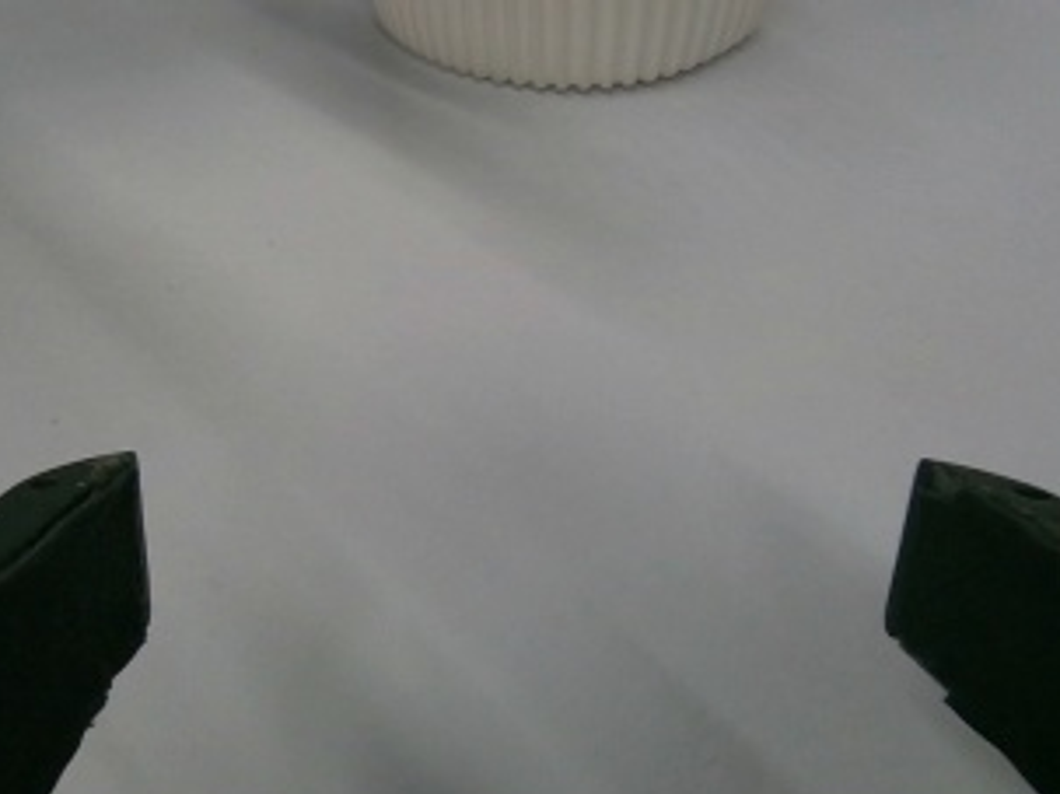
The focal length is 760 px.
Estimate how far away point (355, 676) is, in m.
0.129
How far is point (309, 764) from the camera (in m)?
0.120
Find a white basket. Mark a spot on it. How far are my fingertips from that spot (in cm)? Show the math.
Where the fingertips would meet: pixel (499, 464), depth: about 11.2 cm
White basket: pixel (526, 43), depth: about 23.3 cm
Forward = object depth - fingertip depth = 23.3 - 11.2 = 12.1 cm
Right of the fingertips: about 1.8 cm
Down from the fingertips: about -12.2 cm
Distance = sqrt(forward^2 + right^2 + down^2) = sqrt(12.1^2 + 1.8^2 + (-12.2)^2) = 17.3 cm
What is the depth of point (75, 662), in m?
0.073
